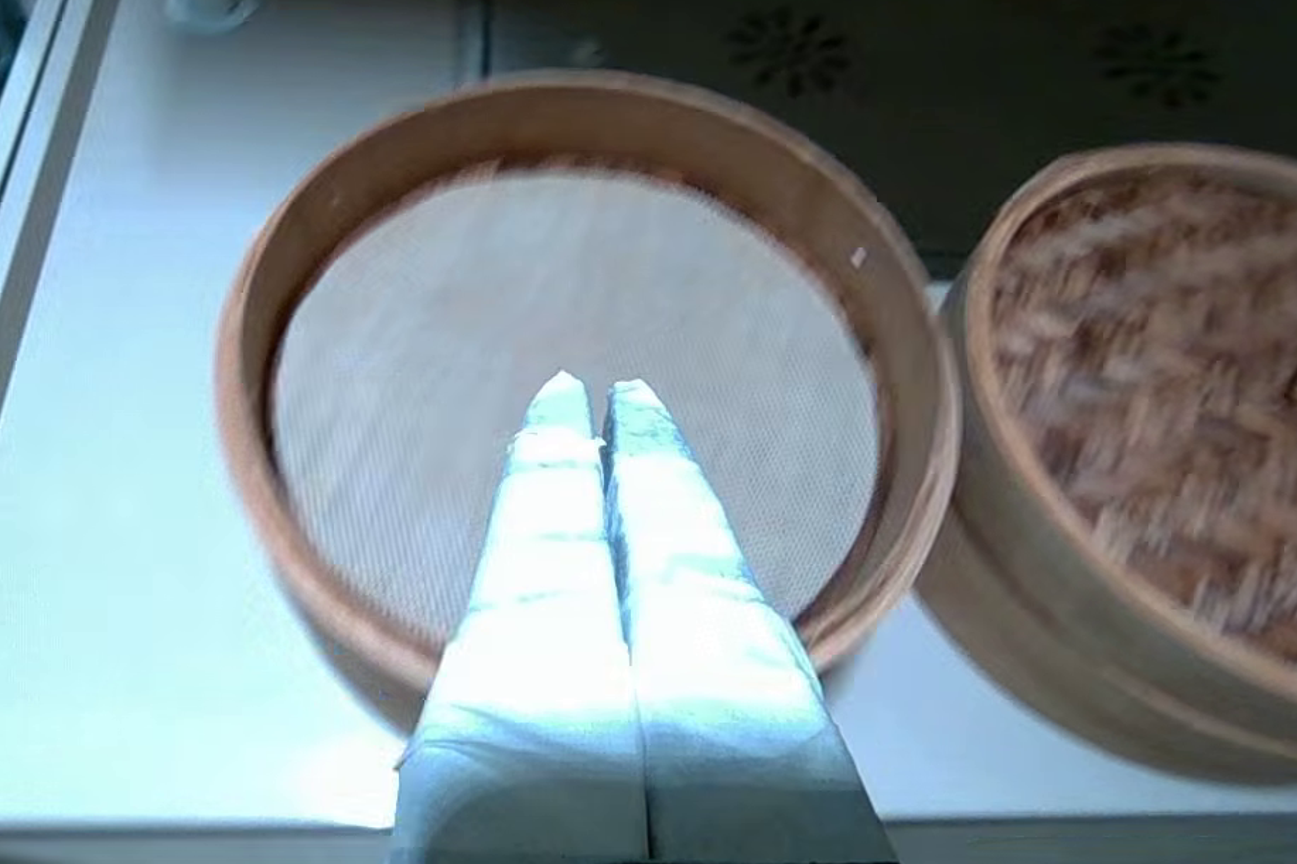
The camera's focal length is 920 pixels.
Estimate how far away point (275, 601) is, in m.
0.39
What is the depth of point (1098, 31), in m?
0.53
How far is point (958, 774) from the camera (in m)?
0.38
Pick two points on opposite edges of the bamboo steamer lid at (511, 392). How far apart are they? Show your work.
Real span: about 24.1 cm
Edges: (221, 432), (939, 335)
Span in the image = sqrt((939 - 221)^2 + (432 - 335)^2) = 725 px
